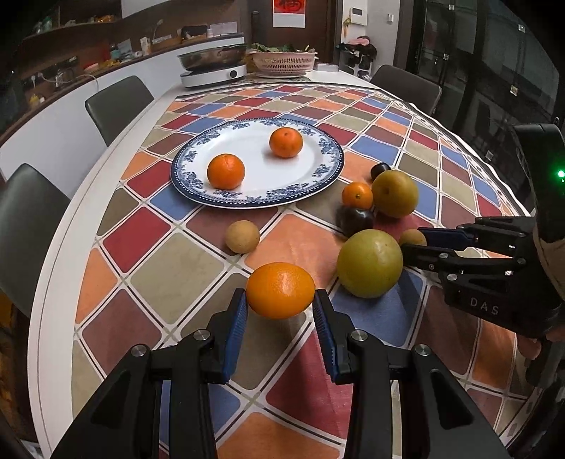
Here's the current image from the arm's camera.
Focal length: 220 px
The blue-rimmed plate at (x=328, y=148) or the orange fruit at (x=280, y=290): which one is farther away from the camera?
the blue-rimmed plate
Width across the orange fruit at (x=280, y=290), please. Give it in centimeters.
3.5 cm
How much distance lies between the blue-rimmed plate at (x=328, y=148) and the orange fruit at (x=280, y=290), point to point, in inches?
8.7 in
